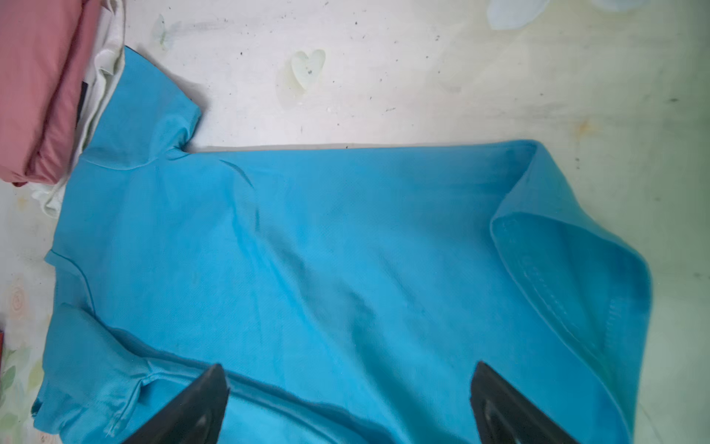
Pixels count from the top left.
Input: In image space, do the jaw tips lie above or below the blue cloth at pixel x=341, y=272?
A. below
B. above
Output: A. below
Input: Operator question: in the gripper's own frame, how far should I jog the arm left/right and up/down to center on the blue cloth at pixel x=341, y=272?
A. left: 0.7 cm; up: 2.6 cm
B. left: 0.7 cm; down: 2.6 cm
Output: B. left: 0.7 cm; down: 2.6 cm
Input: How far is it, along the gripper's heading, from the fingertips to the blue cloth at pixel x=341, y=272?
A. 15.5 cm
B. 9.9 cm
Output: B. 9.9 cm
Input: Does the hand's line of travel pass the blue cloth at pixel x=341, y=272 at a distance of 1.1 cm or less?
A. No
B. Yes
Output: A. No
